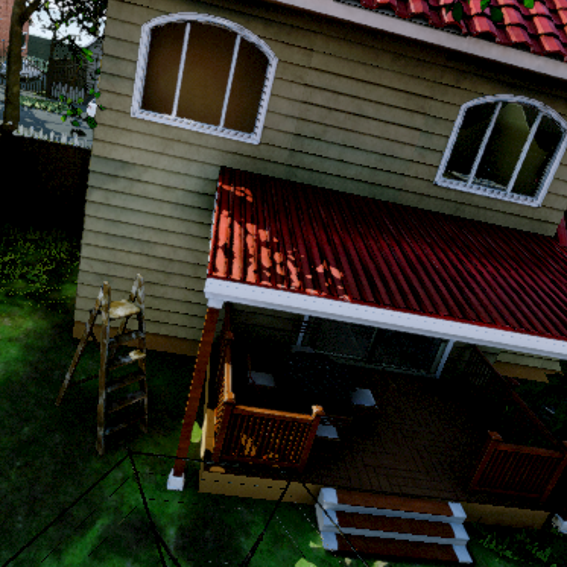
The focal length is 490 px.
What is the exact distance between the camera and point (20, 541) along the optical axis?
5.36 metres

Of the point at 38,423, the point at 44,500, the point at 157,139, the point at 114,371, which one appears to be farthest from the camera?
the point at 114,371

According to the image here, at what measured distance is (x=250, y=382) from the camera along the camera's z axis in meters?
7.37

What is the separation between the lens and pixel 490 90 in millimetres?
7555

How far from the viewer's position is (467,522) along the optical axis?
7284mm

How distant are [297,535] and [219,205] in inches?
169

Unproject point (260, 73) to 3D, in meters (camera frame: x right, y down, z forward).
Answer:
(-0.49, -4.41, 9.84)

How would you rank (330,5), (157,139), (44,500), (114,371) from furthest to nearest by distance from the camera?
(114,371)
(157,139)
(330,5)
(44,500)

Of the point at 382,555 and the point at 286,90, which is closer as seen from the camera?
the point at 382,555

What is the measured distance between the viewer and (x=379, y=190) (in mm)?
8092

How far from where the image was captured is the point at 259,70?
9.81m

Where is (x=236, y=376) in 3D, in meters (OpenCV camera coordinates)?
(-0.81, 1.52, 8.29)

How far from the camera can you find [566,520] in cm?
754

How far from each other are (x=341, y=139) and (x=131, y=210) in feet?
11.8

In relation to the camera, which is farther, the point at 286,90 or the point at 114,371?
the point at 114,371

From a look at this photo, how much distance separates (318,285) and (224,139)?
11.1ft

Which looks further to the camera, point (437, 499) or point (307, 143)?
point (307, 143)

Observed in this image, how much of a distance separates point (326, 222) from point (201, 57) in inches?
205

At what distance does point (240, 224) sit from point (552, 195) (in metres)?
5.74

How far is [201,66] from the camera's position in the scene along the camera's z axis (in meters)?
9.65

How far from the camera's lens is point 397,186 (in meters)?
8.08

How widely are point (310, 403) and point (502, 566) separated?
10.7 ft

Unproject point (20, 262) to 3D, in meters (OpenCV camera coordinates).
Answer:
(-5.87, -0.51, 10.63)
